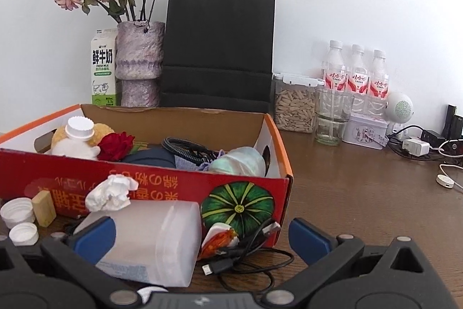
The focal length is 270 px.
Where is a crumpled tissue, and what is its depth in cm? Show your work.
Position in the image: (111, 193)
Edges: (101, 182), (122, 208)
Size in the image = √((122 - 101)² + (208 - 182)²) = 33 px
True size ≈ 2.4 cm
Distance from the camera = focal length · true size / size in the image = 270 · 2.4 / 33 = 19.6 cm
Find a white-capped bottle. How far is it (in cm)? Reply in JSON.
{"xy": [78, 128], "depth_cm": 31.9}
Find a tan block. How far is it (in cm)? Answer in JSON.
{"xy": [44, 208], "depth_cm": 22.5}
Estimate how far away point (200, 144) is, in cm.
43.6
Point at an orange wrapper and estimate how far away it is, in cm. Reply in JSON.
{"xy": [216, 240], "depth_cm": 19.8}
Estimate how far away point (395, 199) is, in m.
0.300
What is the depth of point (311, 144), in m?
0.506
